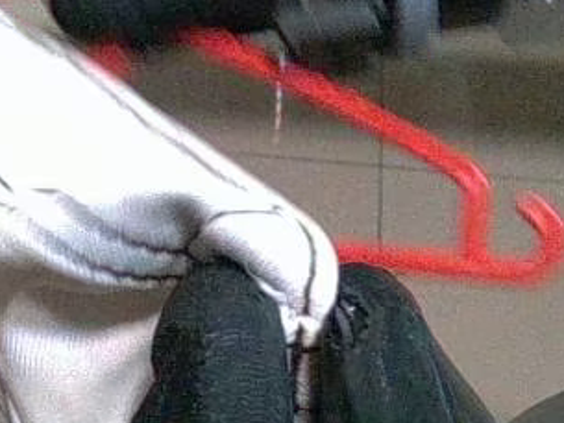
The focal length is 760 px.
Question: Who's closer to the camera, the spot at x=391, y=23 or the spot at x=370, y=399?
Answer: spot at x=370, y=399

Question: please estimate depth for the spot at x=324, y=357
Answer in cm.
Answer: 8.1

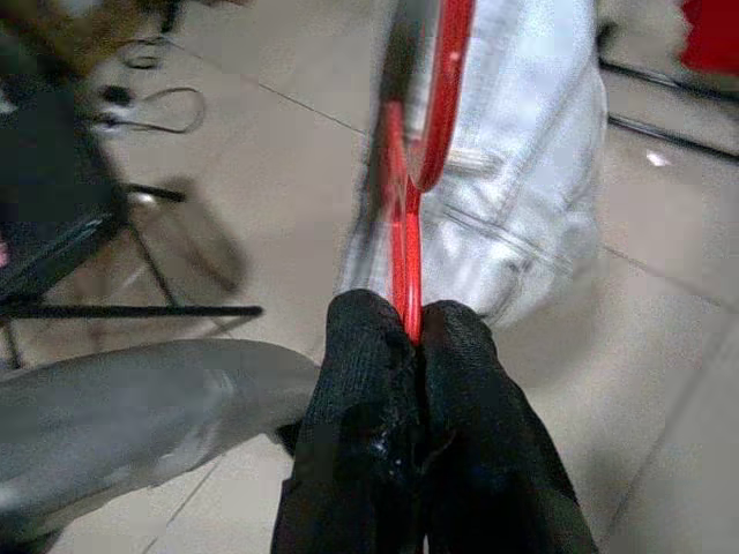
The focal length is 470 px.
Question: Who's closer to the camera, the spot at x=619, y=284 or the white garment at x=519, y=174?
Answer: white garment at x=519, y=174

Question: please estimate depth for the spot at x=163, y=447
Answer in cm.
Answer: 33.0

